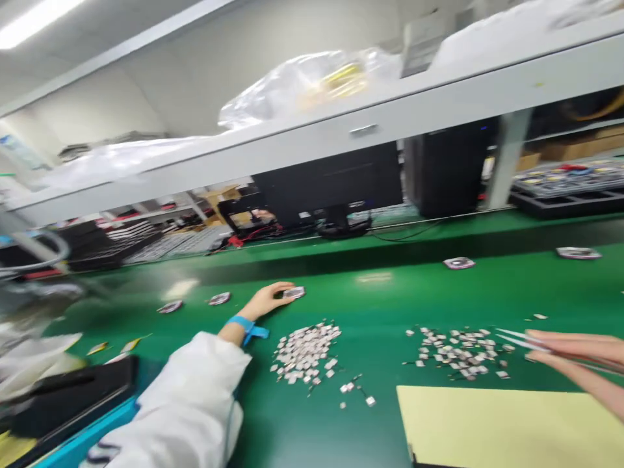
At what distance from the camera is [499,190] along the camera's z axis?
1.841ft

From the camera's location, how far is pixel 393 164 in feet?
1.95

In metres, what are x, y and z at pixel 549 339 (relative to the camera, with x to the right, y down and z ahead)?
(0.204, 0.120, 0.161)

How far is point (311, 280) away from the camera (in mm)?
557

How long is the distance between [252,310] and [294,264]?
0.813 ft

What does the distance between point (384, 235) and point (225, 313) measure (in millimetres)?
539

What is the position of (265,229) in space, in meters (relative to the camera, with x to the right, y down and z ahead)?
(-0.186, -0.022, 0.816)

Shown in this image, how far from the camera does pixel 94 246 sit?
1.19 m

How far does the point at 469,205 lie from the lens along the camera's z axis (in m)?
0.60

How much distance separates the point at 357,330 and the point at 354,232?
1.390ft

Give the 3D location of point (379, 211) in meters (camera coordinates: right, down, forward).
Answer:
(0.263, -0.113, 0.777)

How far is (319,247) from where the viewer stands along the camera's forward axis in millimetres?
654

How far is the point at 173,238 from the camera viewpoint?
1137 mm

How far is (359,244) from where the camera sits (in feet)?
2.02

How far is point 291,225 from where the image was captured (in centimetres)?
78.7
